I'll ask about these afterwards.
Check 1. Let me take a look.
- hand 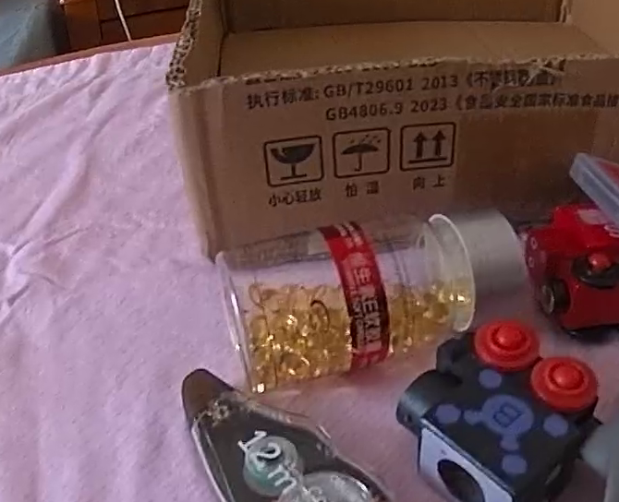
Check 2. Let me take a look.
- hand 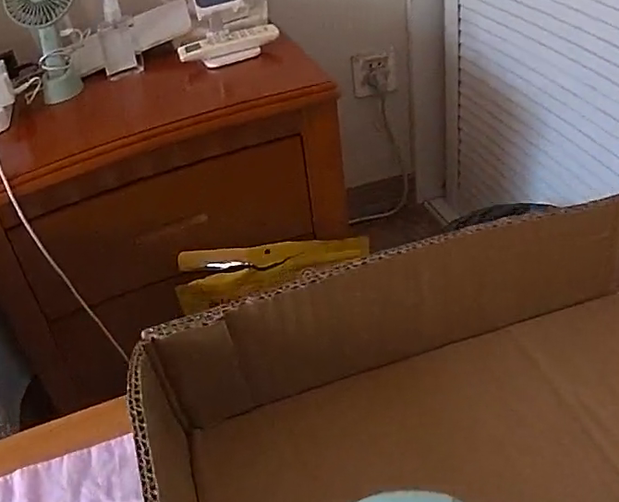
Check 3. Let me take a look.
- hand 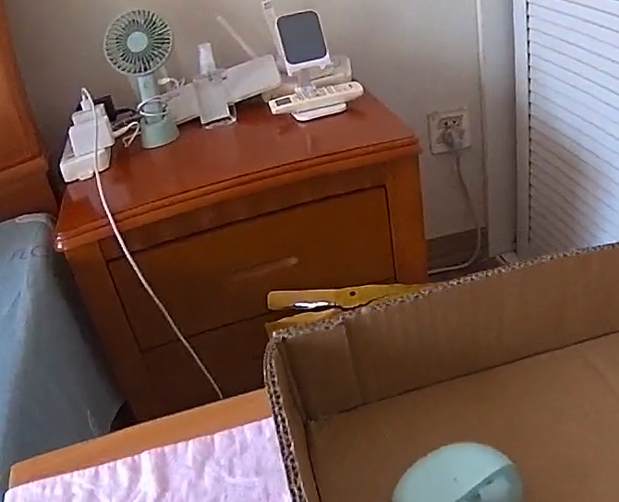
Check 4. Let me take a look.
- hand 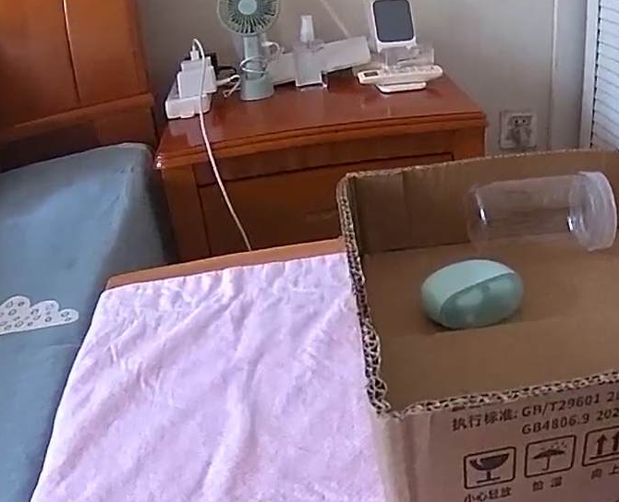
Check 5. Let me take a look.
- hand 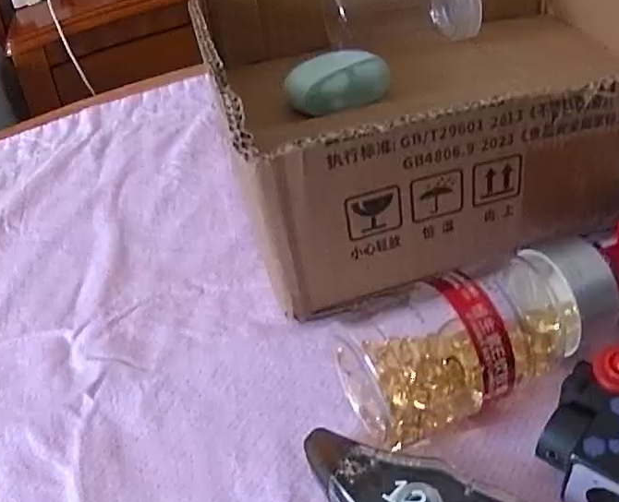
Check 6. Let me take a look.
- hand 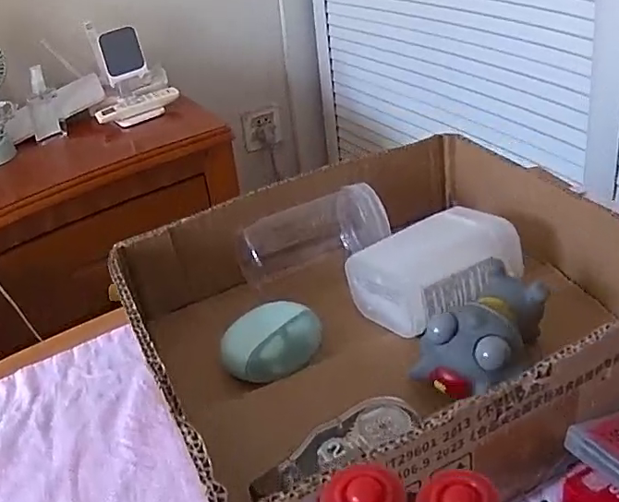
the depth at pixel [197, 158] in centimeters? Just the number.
98.9
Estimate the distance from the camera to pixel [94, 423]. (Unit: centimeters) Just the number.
38.4
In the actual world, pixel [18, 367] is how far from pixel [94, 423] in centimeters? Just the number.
10.2
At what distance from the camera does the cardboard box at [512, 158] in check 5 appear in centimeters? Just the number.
24.4
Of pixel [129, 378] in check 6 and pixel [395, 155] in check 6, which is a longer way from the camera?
pixel [395, 155] in check 6
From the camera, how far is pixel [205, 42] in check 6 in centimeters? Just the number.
133.9
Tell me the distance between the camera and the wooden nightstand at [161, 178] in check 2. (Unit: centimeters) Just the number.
80.8
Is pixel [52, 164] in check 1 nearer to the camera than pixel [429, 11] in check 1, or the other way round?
pixel [52, 164] in check 1
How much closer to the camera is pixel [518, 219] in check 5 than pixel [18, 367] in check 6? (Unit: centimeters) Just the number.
18.3
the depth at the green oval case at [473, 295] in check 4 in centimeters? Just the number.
36.8
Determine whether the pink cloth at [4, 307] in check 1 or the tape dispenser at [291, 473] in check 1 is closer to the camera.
tape dispenser
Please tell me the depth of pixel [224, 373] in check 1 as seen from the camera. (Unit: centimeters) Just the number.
22.8
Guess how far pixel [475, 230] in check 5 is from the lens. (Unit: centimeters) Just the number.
26.1
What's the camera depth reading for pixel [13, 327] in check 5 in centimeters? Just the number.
29.6
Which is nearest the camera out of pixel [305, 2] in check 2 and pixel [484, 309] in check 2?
pixel [484, 309] in check 2
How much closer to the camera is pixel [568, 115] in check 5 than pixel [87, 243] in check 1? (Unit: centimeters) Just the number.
5.3
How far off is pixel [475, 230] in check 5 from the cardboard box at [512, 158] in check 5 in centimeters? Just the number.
3.3
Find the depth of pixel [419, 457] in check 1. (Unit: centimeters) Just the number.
18.3
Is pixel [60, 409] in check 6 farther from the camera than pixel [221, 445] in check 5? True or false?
True.
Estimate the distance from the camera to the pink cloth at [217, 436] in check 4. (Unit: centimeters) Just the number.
34.4
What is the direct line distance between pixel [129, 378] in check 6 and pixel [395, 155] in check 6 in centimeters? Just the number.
23.3
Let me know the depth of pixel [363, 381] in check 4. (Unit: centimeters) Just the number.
36.8
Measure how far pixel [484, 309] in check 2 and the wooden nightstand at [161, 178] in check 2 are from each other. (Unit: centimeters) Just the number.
56.4
